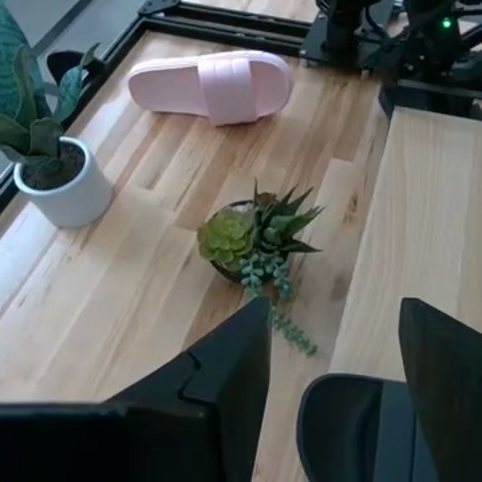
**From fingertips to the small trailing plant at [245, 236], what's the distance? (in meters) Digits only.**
0.383

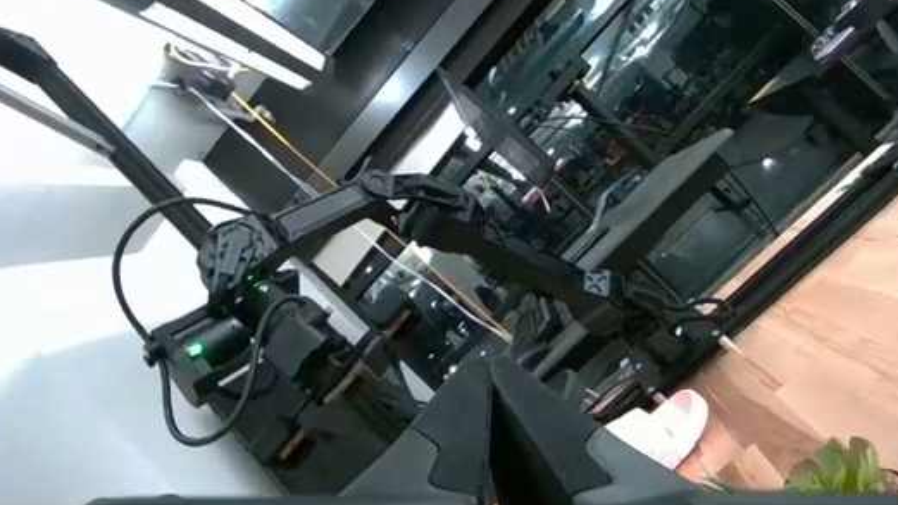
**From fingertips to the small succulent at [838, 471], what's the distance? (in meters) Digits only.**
0.274

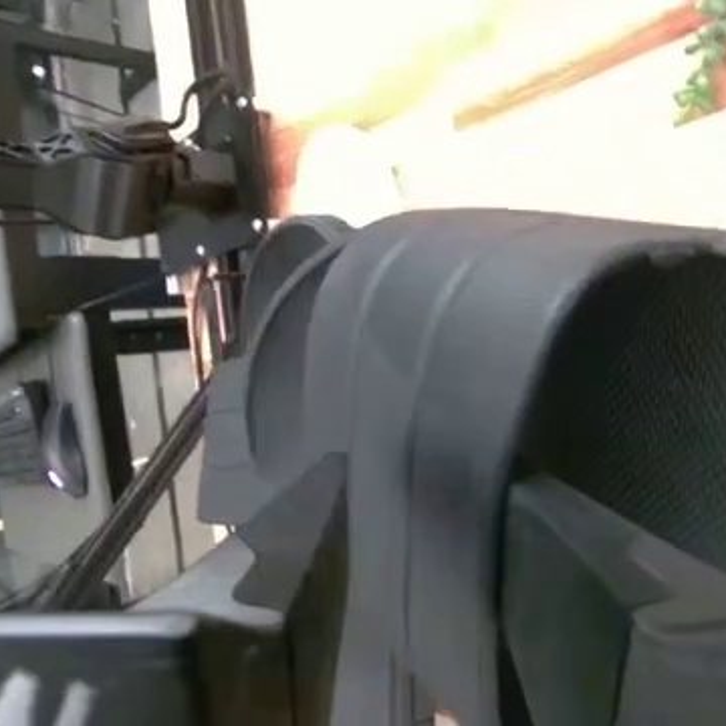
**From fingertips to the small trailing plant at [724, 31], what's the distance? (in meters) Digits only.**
0.300

